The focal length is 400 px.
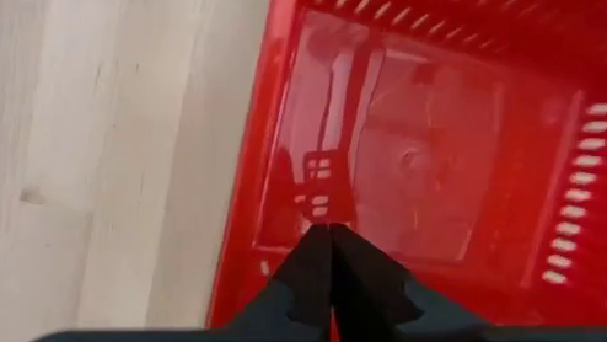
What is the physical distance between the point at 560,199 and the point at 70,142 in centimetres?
36.7

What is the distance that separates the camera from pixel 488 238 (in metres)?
0.312

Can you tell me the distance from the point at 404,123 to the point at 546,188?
0.437 ft

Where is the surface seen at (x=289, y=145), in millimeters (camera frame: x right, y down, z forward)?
(-10, -17, 268)

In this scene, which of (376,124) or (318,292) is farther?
(376,124)

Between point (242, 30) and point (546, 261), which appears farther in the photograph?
point (546, 261)

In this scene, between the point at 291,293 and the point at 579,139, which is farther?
the point at 579,139

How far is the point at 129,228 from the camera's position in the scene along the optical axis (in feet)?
0.905

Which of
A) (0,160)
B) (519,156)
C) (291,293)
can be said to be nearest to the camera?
(291,293)

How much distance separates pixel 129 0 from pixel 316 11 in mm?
123

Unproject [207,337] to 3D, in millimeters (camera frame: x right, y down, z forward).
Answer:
(-8, 15, 34)

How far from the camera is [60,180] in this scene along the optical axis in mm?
261

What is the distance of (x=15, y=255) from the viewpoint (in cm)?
26.0

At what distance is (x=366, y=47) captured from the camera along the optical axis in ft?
0.880

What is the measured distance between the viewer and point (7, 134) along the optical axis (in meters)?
0.250

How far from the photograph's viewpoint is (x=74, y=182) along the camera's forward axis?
0.263 metres

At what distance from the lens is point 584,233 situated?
12.20 inches

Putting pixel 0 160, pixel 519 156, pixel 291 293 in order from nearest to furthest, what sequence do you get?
pixel 291 293 → pixel 0 160 → pixel 519 156

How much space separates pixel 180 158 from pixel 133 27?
0.092m

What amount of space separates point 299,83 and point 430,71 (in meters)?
0.094

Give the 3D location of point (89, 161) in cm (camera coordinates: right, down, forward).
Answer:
(-14.6, -0.6, 26.4)

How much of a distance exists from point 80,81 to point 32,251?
0.120 m

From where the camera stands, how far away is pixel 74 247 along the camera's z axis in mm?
268
